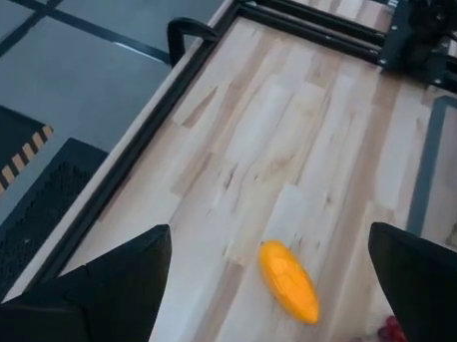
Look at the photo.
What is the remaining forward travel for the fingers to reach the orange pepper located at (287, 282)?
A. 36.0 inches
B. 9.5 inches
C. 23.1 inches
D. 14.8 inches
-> B
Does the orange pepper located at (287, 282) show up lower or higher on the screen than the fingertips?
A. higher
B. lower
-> B
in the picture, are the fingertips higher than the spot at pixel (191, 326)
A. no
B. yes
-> B
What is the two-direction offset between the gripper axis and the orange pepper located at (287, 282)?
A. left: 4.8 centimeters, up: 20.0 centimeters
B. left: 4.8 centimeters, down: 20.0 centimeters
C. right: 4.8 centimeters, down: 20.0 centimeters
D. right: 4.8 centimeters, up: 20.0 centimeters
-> C
